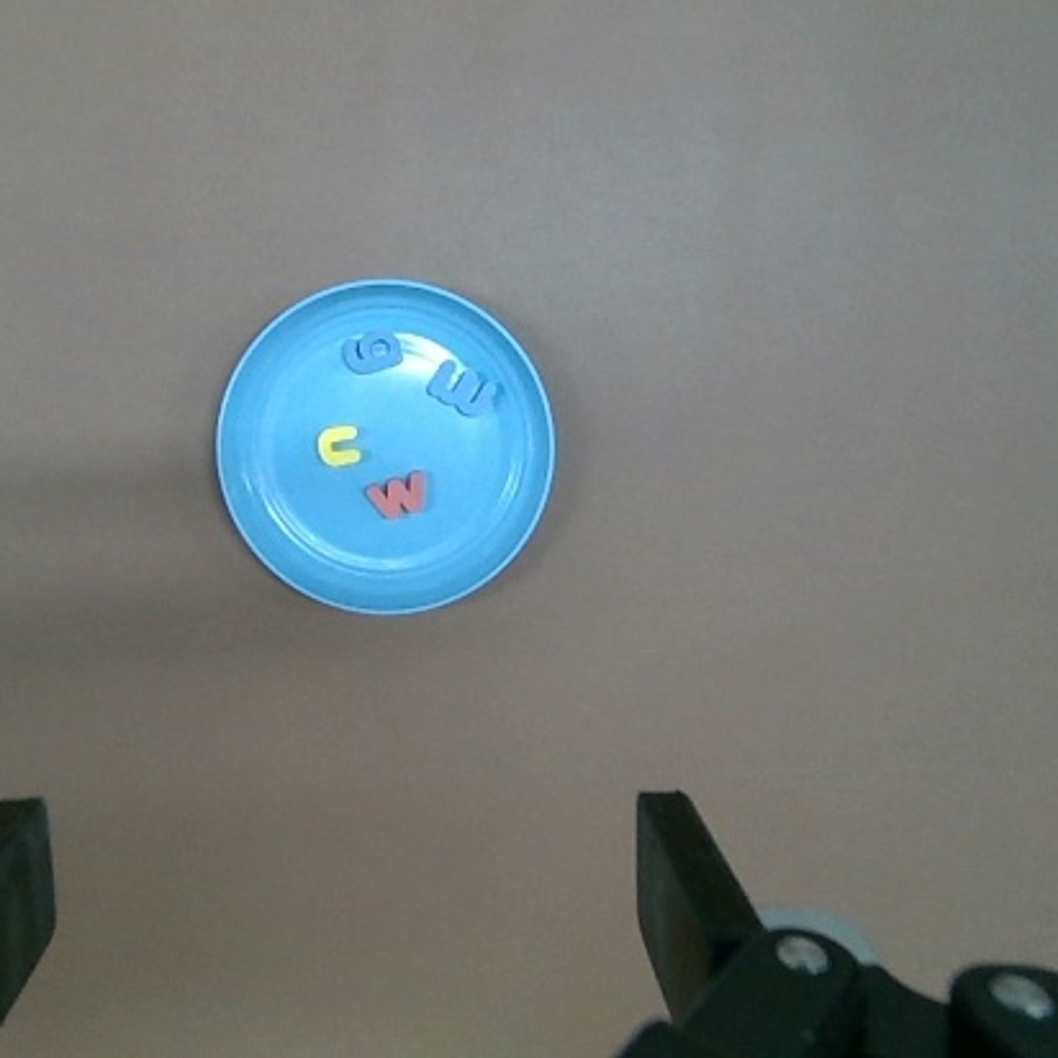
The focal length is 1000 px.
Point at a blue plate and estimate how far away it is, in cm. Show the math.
Location: (386, 422)
Opposite edges: (216, 446), (553, 446)
Apparent span = 553 − 216 = 337 px
Actual span ≈ 19.7 cm
Depth = focal length × actual span / apparent span = 1000 × 19.7 / 337 = 58.5 cm
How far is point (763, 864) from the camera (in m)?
0.629
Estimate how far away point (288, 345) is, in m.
0.586
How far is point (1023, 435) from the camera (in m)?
0.601
